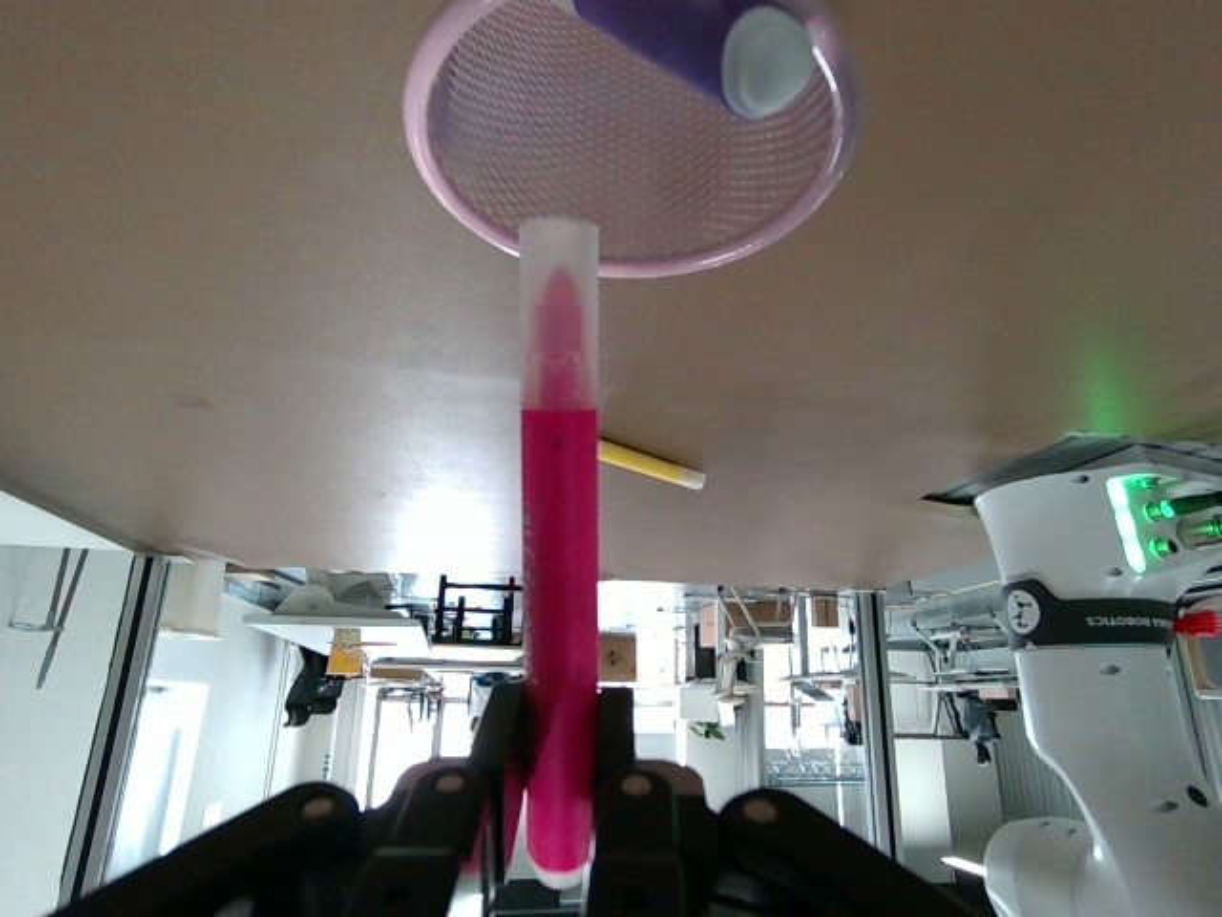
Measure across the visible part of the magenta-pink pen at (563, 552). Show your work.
Actual span ≈ 1.4 cm
Opposite edges: (523, 553), (598, 552)
Span in the image = sqrt((598 - 523)^2 + (553 - 552)^2) = 75 px
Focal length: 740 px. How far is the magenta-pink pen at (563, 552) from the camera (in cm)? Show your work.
Distance = focal length * actual span / span in the image = 740 * 1.4 / 75 = 13.8 cm
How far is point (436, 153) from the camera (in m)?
0.157
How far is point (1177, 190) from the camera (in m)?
0.298
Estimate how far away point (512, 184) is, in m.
0.177
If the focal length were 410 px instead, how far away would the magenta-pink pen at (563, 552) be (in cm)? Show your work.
Distance = focal length * actual span / span in the image = 410 * 1.4 / 75 = 7.7 cm
